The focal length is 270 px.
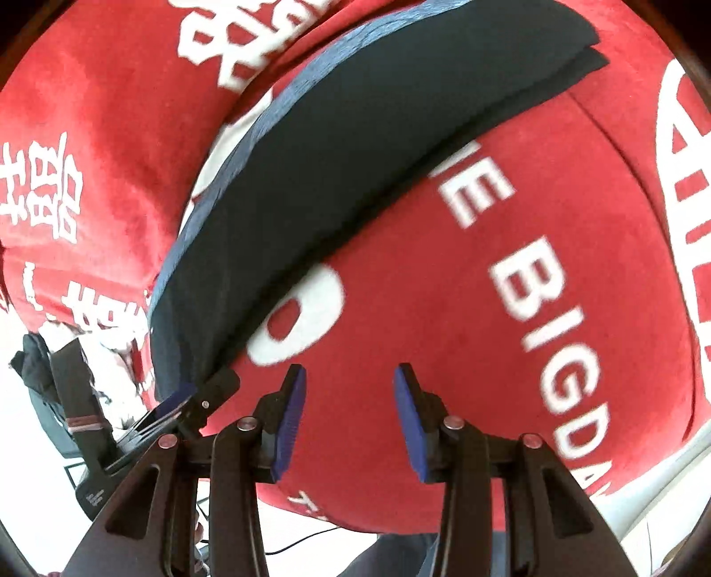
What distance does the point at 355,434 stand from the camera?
176 millimetres

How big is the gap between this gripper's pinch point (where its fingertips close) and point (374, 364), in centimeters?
3.8

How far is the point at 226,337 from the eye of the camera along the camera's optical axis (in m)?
0.259

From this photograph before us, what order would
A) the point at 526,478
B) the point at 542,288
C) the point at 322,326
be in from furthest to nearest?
the point at 322,326 > the point at 542,288 > the point at 526,478

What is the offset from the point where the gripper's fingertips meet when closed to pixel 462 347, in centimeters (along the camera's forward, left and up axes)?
(0.4, -5.8, 1.2)

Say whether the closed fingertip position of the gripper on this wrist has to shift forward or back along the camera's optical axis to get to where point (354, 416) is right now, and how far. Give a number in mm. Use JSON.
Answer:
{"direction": "forward", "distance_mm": 46}

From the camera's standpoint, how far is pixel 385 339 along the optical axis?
15.9cm

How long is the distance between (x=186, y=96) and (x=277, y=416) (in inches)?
11.84

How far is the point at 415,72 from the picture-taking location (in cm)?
13.4

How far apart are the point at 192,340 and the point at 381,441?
0.263m

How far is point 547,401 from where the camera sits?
0.348ft

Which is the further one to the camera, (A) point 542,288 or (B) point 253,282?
(B) point 253,282

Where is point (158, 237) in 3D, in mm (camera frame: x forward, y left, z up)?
(364, 314, 107)

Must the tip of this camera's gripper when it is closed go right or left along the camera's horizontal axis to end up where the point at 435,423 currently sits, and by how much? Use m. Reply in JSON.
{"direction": "right", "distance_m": 0.031}

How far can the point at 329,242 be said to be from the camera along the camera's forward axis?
180 millimetres

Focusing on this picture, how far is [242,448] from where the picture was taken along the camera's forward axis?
0.070 meters

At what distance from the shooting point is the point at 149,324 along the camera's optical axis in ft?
1.350

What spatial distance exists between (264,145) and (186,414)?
8.71 inches

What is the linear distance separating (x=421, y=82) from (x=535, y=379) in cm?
19.1

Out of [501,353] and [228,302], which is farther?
[228,302]

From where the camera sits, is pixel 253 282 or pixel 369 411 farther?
pixel 253 282

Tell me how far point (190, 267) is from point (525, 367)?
0.349 meters

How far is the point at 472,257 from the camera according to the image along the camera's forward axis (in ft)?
0.427

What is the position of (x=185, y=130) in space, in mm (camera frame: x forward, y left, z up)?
(215, 179, 188)

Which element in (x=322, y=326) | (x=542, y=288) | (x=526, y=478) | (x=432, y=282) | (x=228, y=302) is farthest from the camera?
(x=228, y=302)

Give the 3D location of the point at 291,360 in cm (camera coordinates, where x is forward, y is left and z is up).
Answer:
(20.6, 4.4, -4.6)

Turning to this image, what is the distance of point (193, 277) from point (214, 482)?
11.59 inches
